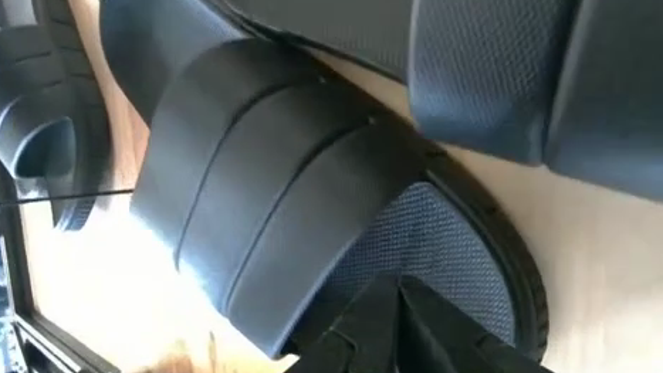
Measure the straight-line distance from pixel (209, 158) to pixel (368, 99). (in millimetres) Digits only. 58
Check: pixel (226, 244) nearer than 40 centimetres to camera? yes
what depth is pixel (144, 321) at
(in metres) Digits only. 0.341
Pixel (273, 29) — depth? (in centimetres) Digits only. 17.4
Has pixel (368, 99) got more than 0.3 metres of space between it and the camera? no
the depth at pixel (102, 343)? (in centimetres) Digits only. 40.8
